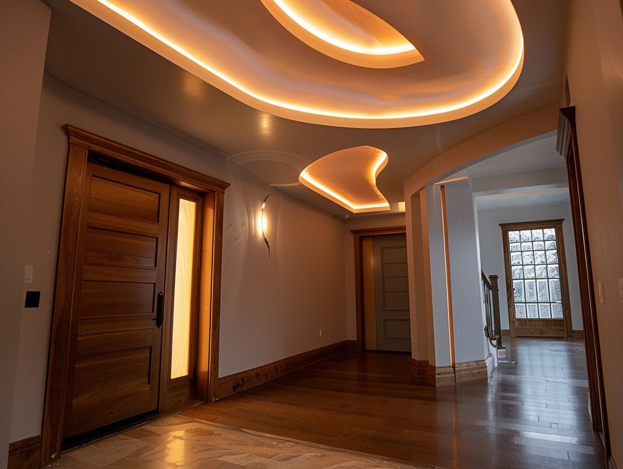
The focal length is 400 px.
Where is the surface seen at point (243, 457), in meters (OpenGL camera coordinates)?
(-0.44, -1.47, -2.60)

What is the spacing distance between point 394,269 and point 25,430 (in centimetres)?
598

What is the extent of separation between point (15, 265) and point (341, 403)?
3026mm

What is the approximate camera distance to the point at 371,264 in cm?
760

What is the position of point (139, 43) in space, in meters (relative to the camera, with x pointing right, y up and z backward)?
(-1.00, 1.12, -2.31)

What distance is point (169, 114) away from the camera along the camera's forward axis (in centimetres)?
325

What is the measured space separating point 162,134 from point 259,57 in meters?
1.24

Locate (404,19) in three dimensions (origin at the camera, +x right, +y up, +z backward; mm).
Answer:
(543, 1255, -2316)

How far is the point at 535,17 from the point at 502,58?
743 mm

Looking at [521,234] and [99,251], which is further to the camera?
[521,234]

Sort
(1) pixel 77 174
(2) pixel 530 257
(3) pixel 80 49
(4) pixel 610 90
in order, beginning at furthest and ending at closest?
(2) pixel 530 257
(1) pixel 77 174
(3) pixel 80 49
(4) pixel 610 90

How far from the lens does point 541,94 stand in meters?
2.92

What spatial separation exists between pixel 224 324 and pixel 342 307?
355 cm

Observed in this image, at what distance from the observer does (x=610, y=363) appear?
1973mm

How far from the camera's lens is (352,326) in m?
7.45

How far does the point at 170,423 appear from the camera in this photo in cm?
329

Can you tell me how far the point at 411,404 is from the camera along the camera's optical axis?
382 cm

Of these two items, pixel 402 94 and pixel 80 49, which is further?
pixel 402 94

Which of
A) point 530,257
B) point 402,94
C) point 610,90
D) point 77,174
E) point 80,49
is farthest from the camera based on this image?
point 530,257

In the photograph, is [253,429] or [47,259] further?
[253,429]

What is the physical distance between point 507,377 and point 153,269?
431cm

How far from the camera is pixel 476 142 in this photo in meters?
3.72

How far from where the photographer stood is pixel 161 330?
3.59 meters
